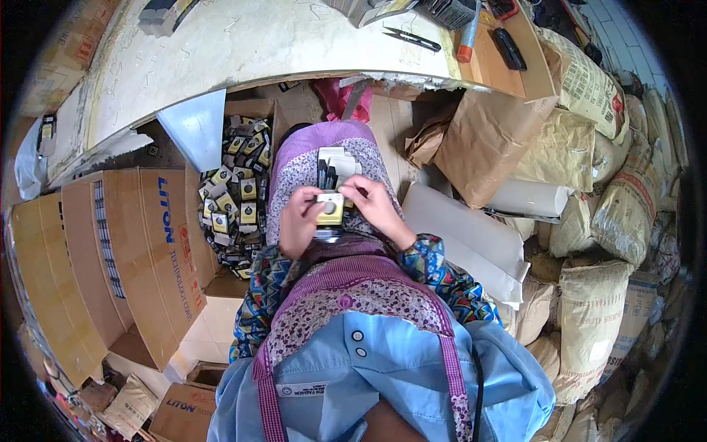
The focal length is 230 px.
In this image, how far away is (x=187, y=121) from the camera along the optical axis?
0.287 metres

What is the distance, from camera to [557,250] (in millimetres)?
781

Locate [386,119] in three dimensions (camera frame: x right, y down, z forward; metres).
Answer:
(0.179, -0.496, 0.986)

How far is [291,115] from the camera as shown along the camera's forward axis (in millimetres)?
895

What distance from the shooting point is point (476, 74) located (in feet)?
1.001

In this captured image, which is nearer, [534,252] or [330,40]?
[330,40]

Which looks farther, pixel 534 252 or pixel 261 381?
pixel 534 252

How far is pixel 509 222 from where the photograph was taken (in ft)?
3.301

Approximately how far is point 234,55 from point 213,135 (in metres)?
0.143

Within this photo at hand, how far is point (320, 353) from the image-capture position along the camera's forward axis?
186 millimetres

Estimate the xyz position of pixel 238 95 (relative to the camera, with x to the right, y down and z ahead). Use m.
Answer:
(-0.481, -0.562, 0.786)

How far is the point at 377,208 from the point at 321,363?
0.846ft

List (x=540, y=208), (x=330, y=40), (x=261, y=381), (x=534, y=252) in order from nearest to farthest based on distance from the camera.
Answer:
(x=261, y=381) < (x=330, y=40) < (x=540, y=208) < (x=534, y=252)

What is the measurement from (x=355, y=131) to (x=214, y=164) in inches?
12.30

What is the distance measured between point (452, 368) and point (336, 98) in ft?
2.918

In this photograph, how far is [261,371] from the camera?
183mm

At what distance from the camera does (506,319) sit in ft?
1.939

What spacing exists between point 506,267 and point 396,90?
2.826 ft

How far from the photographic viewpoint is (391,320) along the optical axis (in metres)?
0.207

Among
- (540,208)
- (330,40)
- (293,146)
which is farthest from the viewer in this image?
(540,208)

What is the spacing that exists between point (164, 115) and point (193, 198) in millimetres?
365

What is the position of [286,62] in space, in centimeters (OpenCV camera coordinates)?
(-9.4, -24.3, 26.8)
